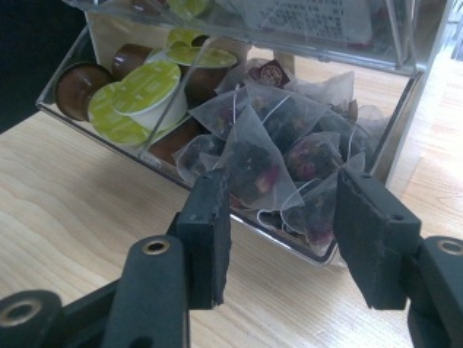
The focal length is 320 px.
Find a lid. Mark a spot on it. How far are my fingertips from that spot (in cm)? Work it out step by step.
Where the fingertips would meet: at (281, 193), depth ≈ 11.2 cm
Lid: at (146, 88), depth ≈ 21.6 cm
Forward = object depth - fingertip depth = 21.6 - 11.2 = 10.4 cm
Right of the fingertips ≈ -8.4 cm
Down from the fingertips ≈ -6.6 cm
Straight-line distance = √(forward² + right² + down²) = √(10.4² + (-8.4)² + (-6.6)²) = 14.9 cm
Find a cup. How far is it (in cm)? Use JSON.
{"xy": [85, 76], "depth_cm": 25.9}
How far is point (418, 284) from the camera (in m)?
0.068
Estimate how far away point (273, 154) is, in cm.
16.9
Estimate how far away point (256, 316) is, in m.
0.196
